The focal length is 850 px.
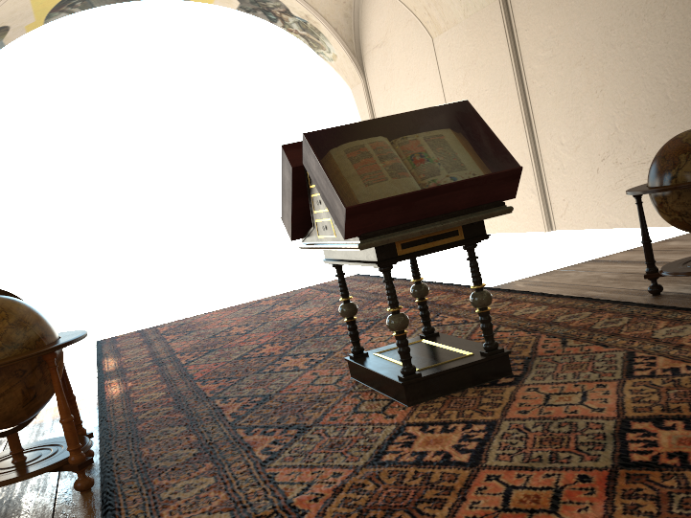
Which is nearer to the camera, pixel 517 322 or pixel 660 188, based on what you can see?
pixel 660 188

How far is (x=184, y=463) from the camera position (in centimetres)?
555

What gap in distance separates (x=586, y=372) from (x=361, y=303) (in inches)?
231

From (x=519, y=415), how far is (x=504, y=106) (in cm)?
1147

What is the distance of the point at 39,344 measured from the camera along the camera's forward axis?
552 centimetres

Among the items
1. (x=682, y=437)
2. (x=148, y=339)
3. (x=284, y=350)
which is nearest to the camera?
(x=682, y=437)

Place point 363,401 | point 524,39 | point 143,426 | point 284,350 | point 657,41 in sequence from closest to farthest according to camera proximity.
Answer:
1. point 363,401
2. point 143,426
3. point 284,350
4. point 657,41
5. point 524,39

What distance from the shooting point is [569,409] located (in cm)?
486

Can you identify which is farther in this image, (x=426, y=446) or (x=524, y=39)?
(x=524, y=39)

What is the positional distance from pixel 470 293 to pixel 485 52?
733cm

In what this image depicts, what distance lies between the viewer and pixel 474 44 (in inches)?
636

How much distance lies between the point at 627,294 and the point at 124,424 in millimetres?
4723

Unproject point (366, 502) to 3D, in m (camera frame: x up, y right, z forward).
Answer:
(-1.20, 0.10, 4.15)

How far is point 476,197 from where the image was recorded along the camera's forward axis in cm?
562

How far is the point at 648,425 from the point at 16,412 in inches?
151

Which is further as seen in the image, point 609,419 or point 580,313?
point 580,313

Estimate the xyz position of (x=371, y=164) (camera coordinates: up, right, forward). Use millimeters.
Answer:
(618, 169, 5561)

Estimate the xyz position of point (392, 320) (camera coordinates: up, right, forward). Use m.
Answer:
(-0.41, 0.31, 5.67)

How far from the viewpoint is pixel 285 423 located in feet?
19.6

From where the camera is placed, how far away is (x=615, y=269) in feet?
31.2

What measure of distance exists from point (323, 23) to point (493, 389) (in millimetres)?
17354

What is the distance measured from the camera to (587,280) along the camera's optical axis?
923 centimetres

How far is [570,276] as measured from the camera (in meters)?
9.75
